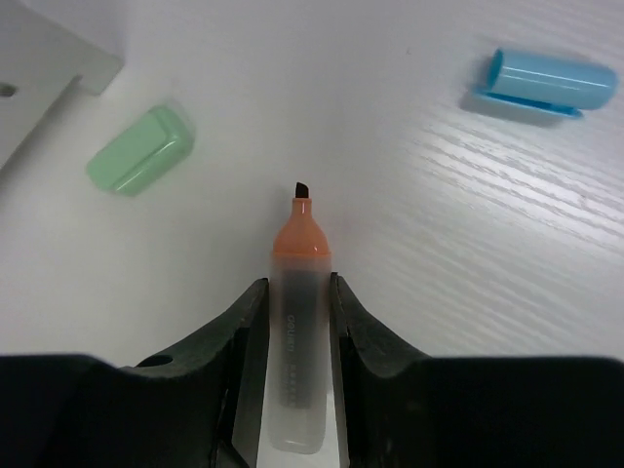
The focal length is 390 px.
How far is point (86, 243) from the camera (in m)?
0.182
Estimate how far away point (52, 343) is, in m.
0.188
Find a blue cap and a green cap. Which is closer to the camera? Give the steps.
Blue cap: at (546, 80), depth ≈ 13.4 cm
Green cap: at (141, 148), depth ≈ 16.1 cm
Compare the depths: 13.4 < 16.1
Closer to the camera: blue cap
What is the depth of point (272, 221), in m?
0.169
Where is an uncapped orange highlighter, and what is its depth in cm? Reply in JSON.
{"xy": [299, 332], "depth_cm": 14.4}
